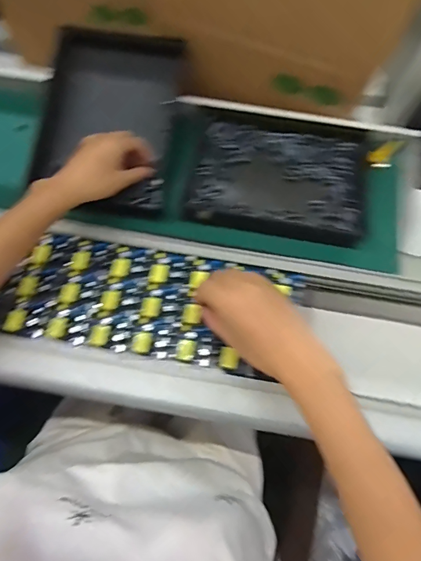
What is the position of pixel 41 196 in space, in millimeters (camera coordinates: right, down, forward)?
(-170, -85, 374)

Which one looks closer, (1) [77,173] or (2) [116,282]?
(1) [77,173]

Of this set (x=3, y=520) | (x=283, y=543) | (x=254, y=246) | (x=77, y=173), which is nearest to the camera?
(x=3, y=520)

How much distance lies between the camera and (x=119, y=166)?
416 mm

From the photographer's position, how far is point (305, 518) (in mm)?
952

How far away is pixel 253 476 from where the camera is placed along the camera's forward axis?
1.763ft

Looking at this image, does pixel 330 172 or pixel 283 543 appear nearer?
pixel 330 172

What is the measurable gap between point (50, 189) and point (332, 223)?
32.8cm

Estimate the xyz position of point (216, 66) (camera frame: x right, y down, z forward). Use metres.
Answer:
(0.007, -0.275, 0.477)

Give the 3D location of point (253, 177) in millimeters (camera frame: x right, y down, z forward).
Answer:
(58, -139, 500)

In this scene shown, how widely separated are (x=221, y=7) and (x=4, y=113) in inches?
12.58

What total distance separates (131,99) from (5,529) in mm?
464

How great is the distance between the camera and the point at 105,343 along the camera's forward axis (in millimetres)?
418

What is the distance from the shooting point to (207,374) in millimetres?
413

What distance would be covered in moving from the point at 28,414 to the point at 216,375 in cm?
29.0

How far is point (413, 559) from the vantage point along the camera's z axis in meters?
0.279

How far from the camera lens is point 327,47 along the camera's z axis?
16.59 inches

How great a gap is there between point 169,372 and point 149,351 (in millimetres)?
32

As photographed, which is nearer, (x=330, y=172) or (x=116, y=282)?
(x=116, y=282)

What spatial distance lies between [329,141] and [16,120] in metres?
0.432

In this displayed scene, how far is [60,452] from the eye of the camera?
1.453 ft

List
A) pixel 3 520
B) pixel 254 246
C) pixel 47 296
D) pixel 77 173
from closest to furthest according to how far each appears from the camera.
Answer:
1. pixel 3 520
2. pixel 77 173
3. pixel 47 296
4. pixel 254 246

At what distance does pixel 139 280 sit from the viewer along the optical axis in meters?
0.441
